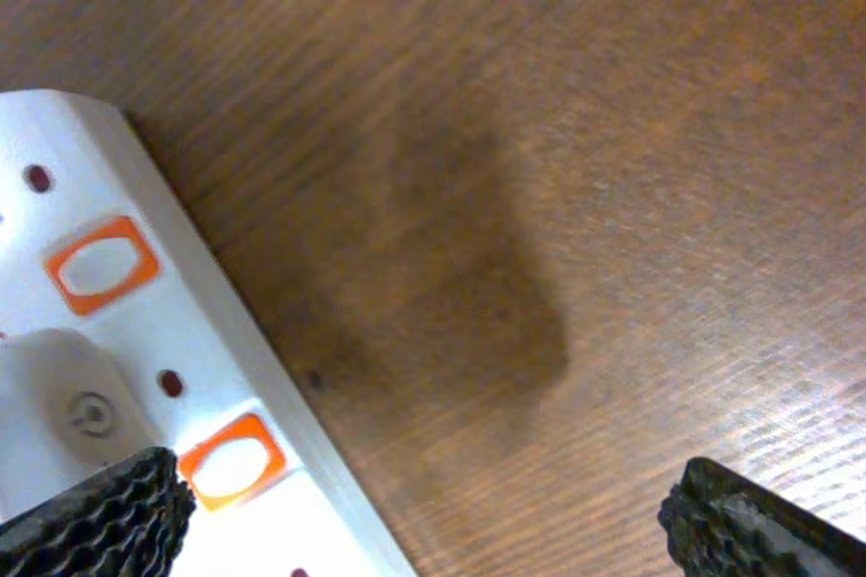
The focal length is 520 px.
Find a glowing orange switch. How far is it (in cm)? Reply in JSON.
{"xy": [235, 463], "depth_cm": 11.9}
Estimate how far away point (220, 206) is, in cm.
13.9
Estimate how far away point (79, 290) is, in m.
0.120
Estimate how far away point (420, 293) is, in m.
0.134
